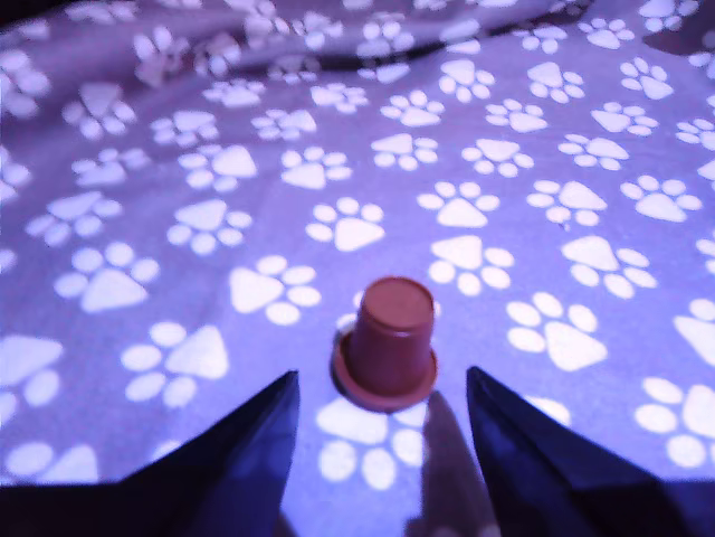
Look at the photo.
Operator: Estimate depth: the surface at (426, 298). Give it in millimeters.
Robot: Around 135 mm.
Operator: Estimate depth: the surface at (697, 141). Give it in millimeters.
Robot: Around 257 mm.
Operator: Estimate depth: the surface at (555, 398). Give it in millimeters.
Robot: Around 150 mm.
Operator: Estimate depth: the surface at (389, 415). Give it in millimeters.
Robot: Around 144 mm.
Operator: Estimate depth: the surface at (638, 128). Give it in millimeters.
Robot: Around 264 mm.
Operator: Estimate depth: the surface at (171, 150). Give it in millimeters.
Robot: Around 236 mm.
